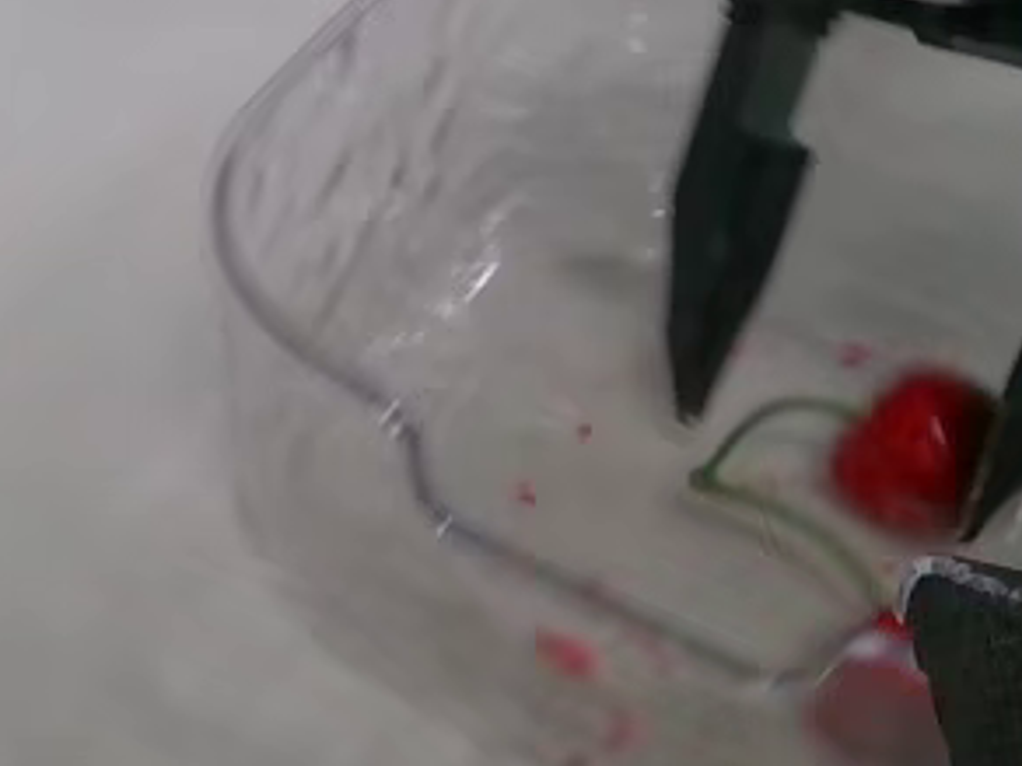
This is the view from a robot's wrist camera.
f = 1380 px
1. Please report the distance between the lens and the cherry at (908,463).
That's 0.227 m.
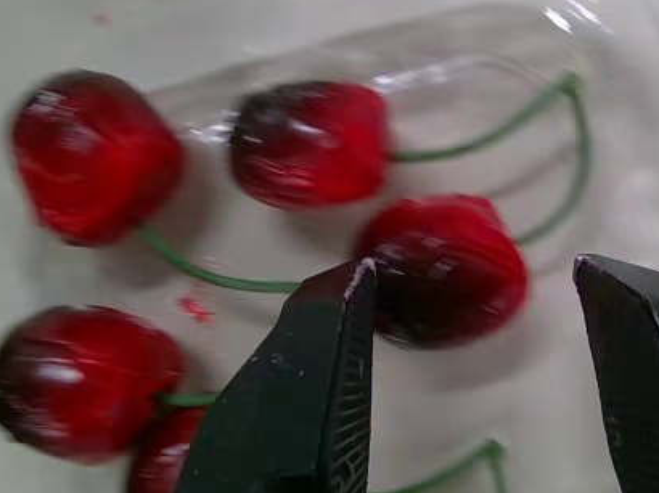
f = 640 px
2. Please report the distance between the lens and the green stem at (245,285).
That's 0.117 m.
